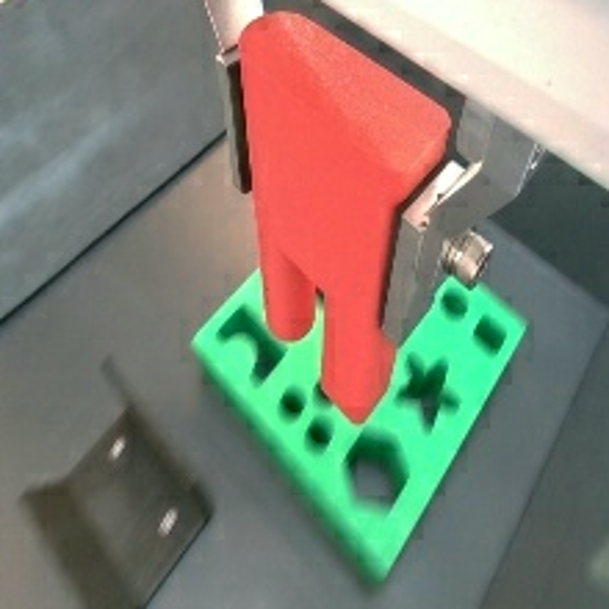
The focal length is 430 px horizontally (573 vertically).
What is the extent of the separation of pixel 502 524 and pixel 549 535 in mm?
40

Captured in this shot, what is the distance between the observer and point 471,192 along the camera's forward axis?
0.316 ft

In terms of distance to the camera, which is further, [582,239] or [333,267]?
[582,239]

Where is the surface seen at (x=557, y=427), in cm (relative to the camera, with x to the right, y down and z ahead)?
(25.2, 9.2, 42.5)

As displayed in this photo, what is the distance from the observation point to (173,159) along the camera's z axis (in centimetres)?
56.6

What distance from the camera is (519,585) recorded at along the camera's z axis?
1.117 feet

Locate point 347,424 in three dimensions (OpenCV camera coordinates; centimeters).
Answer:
(3.7, 7.8, 37.1)

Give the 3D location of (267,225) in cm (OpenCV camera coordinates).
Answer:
(-1.3, -2.1, 15.2)

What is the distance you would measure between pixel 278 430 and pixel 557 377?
300 mm

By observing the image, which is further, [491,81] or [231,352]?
[231,352]

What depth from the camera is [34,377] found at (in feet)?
1.46

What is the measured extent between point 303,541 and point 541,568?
194 millimetres

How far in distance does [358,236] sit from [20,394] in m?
0.45

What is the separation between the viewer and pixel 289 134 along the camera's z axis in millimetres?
122

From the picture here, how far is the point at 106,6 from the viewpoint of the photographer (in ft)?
1.74

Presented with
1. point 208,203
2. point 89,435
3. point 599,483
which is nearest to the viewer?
point 599,483

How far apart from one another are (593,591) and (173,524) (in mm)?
331

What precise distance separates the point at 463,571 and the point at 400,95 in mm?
350

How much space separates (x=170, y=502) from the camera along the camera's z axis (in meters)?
0.38

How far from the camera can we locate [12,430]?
0.42 metres

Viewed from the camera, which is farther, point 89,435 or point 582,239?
point 582,239

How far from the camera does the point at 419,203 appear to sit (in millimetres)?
104

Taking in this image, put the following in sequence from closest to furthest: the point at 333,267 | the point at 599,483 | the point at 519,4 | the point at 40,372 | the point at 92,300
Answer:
the point at 519,4, the point at 333,267, the point at 599,483, the point at 40,372, the point at 92,300
